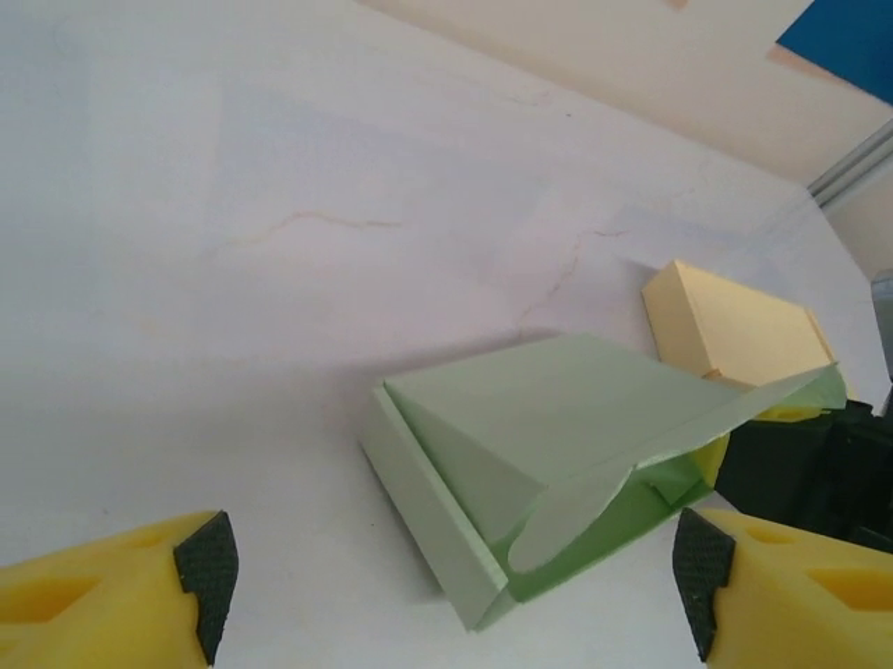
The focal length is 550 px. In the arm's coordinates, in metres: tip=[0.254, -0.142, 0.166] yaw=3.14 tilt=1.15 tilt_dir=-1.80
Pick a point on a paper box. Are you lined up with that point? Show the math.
Paper box: pixel (723, 331)
Where the gripper would land, going straight down: (276, 651)
Offset right in the image ~ 0.270 m
Offset up in the image ~ 0.207 m
Image right, in the arm's axes = (cos(yaw), sin(yaw)) = (cos(3.14), sin(3.14)) = (-1.000, 0.002)
Image up, in the arm's axes = (-sin(yaw), cos(yaw)) = (-0.002, -1.000)
Move = offset right * image right + offset up * image up = 0.270 * (-1.000, 0.002) + 0.207 * (-0.002, -1.000) = (-0.270, -0.206) m
Target = tip + move = (0.254, -0.142) + (-0.270, -0.206) = (-0.016, -0.348) m
Length of the move = sqrt((-0.270)**2 + (-0.206)**2) = 0.340 m
Lined up (within 0.02 m)? 0.340 >= 0.02, so no
